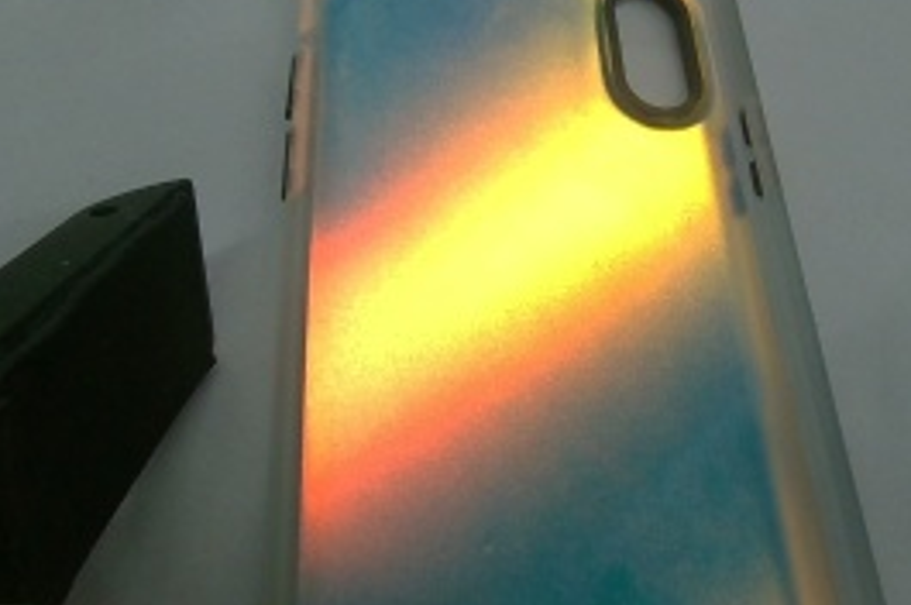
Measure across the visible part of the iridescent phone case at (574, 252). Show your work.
Physical size: about 8.2 cm
Edge pixels: (287, 252), (795, 252)
Apparent size = 795 - 287 = 508 px
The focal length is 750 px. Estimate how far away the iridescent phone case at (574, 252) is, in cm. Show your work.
Distance from the camera = focal length * physical size / apparent size = 750 * 8.2 / 508 = 12.1 cm
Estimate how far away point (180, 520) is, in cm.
8.9
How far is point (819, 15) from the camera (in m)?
0.15
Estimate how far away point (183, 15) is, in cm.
12.1
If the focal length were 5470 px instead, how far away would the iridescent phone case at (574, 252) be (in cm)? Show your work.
Distance from the camera = focal length * physical size / apparent size = 5470 * 8.2 / 508 = 88.3 cm
